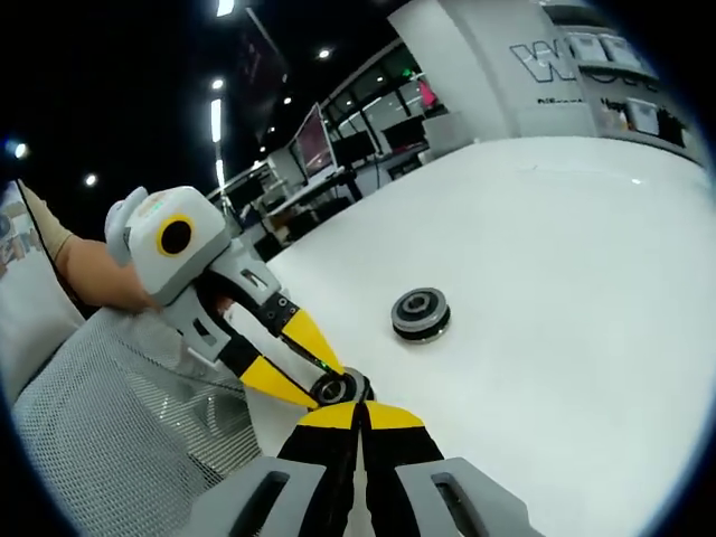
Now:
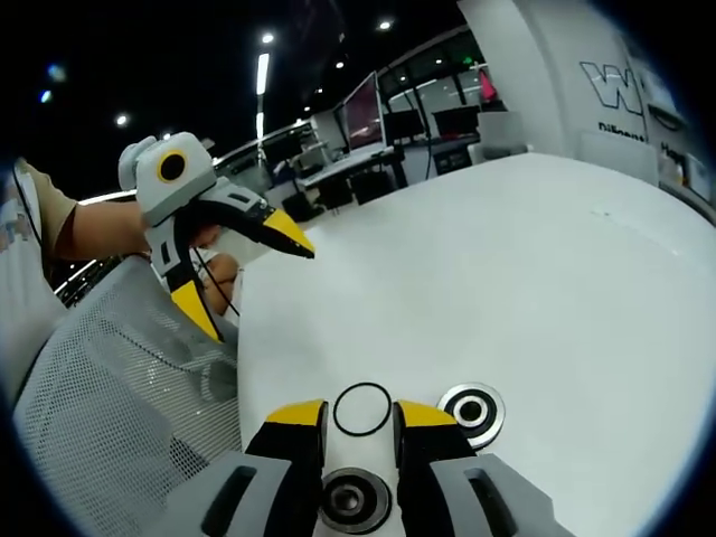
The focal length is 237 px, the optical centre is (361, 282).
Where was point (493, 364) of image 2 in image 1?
[437, 285]
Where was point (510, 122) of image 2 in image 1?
[454, 122]
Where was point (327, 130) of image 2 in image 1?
[284, 167]
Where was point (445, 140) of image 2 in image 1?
[396, 153]
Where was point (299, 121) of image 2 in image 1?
[257, 163]
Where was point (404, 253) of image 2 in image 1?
[361, 242]
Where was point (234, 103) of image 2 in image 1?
[193, 155]
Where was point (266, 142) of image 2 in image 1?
[229, 189]
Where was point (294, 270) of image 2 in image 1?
hidden
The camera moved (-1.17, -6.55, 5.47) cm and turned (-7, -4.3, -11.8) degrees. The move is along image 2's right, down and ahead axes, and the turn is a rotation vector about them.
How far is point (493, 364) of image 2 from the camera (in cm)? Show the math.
In image 1: (437, 285)
Lens distortion: too large to triangulate
Depth by eye ≈ 14.5 cm
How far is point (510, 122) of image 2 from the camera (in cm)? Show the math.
In image 1: (454, 122)
Lens distortion: too large to triangulate
Depth by eye ≈ 141.0 cm
